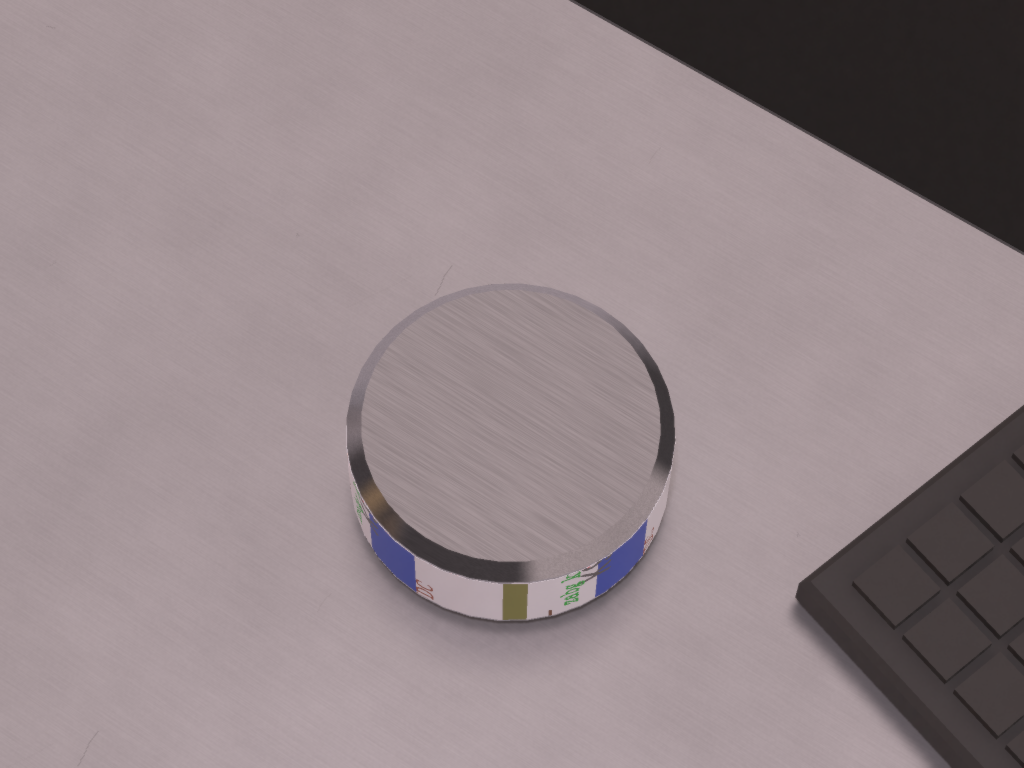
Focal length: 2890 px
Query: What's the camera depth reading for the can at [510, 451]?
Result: 73.8 cm.
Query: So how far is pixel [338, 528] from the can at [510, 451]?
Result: 5.8 cm.
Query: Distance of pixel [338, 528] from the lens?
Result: 76.6 cm.
